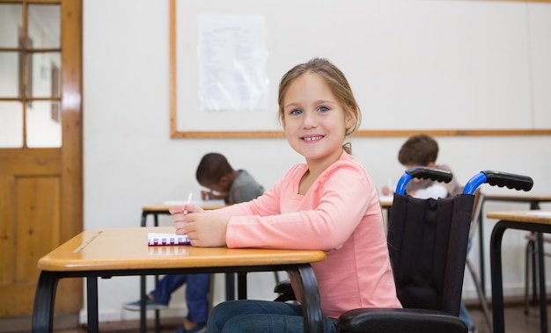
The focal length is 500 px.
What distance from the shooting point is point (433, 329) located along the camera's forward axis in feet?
2.84

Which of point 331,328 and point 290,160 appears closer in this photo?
point 331,328

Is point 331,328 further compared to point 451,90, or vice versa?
point 451,90

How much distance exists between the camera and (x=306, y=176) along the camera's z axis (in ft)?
4.16

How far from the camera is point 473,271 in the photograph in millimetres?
2635

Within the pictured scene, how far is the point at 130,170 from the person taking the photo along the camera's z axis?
9.78ft

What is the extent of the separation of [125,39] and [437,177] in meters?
2.30

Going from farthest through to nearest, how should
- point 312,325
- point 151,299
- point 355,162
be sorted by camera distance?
point 151,299 → point 355,162 → point 312,325

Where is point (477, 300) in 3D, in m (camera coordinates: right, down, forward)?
(1.29, 0.85, 3.21)

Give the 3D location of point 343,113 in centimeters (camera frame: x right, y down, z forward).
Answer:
(16, -12, 119)

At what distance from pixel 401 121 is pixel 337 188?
236 centimetres

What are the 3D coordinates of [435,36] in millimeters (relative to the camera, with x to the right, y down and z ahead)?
(1048, -854, 3295)

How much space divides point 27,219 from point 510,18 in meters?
3.35

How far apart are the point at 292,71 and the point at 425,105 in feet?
7.43

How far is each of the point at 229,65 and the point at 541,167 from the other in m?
2.19

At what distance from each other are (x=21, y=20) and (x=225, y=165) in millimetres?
1585

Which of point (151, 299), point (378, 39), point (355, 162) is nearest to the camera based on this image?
point (355, 162)

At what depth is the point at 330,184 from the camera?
1026mm

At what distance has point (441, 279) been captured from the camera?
107 cm

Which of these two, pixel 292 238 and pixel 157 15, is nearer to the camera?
pixel 292 238

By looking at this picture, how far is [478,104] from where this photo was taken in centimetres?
332

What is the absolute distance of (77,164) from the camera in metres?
3.02

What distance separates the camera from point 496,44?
3361mm
